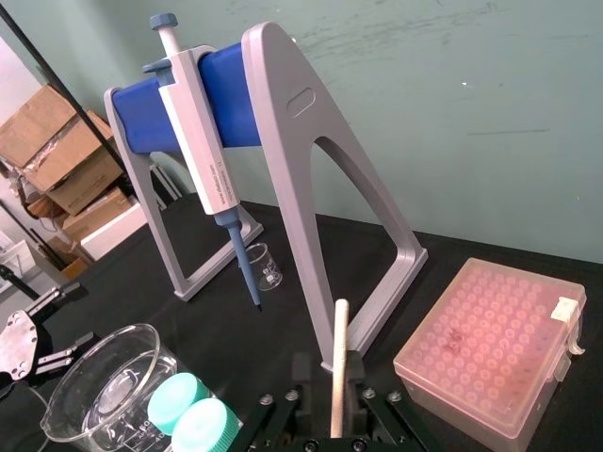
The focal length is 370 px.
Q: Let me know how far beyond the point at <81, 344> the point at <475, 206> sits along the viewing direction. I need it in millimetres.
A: 347
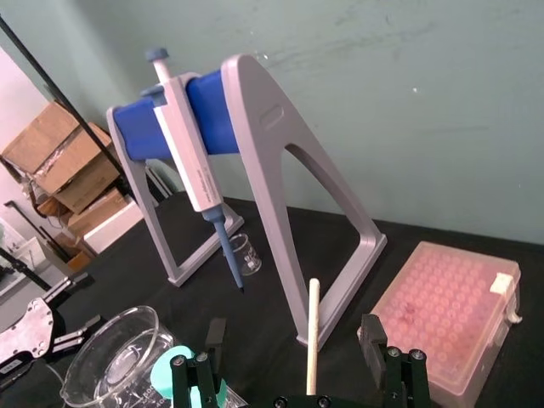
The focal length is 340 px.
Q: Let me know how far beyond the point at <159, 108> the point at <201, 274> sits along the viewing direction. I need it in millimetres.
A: 254
